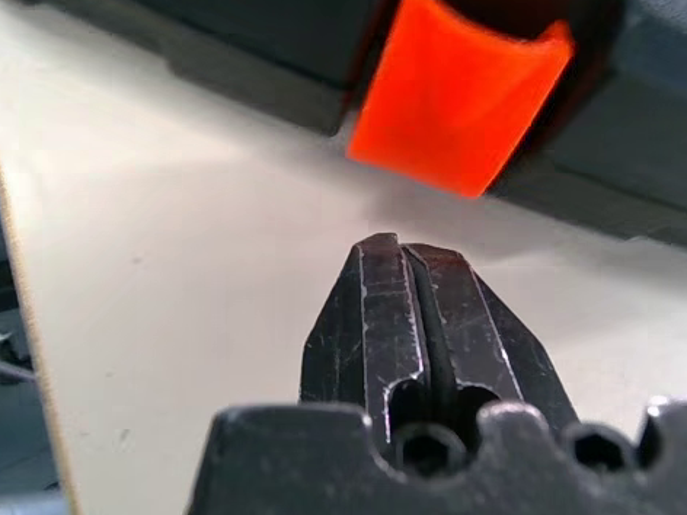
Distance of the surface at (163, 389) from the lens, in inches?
4.2 inches.
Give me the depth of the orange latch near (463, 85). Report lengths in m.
0.092 meters.
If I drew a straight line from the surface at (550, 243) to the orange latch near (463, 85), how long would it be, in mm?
61 millimeters.
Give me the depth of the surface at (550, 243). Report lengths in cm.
13.8 centimeters.
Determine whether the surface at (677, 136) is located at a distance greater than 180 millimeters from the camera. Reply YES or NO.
NO.
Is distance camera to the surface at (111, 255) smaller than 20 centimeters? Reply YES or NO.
YES.
